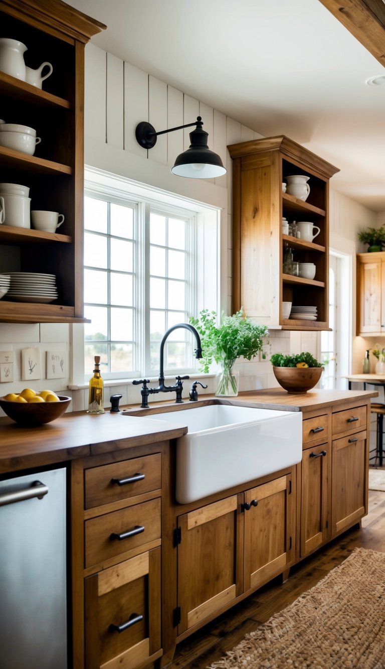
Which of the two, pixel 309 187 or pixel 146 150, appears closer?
pixel 146 150

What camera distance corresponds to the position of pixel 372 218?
6.30m

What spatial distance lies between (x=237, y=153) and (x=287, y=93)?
1.63 feet

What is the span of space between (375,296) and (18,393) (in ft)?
15.1

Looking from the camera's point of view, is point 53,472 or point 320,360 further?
point 320,360

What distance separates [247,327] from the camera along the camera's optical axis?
3051 millimetres

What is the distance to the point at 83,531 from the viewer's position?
1.64 meters

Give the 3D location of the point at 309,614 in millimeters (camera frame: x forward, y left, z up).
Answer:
(2398, -506, -1211)

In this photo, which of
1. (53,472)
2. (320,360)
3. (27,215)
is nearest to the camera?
(53,472)

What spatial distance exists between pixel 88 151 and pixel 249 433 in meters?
1.48

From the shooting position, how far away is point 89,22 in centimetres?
208

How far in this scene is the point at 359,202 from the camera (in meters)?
5.90

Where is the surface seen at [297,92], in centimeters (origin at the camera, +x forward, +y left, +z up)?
(320, -61, 140)

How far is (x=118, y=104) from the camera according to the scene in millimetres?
2754

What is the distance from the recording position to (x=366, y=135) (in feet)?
12.9

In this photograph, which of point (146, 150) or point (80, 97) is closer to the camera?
point (80, 97)

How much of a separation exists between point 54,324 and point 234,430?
2.95 feet

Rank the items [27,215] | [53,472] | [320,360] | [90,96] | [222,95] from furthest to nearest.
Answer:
1. [320,360]
2. [222,95]
3. [90,96]
4. [27,215]
5. [53,472]

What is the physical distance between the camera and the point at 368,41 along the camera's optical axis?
7.25 feet

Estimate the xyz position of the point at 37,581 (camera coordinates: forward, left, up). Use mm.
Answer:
(1501, 420, -671)

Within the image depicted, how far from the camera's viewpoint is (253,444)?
7.72 feet

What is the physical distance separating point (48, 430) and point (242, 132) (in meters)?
2.60

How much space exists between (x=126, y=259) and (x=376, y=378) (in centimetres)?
334
